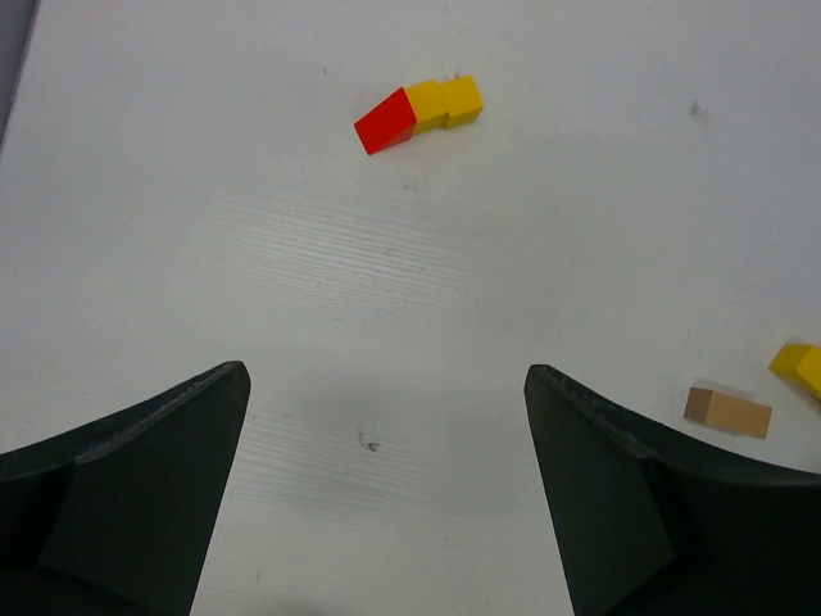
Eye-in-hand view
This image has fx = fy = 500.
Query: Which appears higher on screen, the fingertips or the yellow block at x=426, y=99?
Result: The yellow block at x=426, y=99
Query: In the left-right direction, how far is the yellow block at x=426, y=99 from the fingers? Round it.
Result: 2 cm to the right
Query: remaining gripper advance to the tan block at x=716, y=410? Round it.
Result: 9 cm
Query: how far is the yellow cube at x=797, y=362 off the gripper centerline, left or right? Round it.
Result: 30 cm to the right
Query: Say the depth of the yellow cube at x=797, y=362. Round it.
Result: 37 cm
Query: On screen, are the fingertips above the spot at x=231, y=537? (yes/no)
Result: Yes
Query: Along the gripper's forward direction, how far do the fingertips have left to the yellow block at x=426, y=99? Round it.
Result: 25 cm
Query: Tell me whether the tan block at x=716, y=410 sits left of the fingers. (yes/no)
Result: No
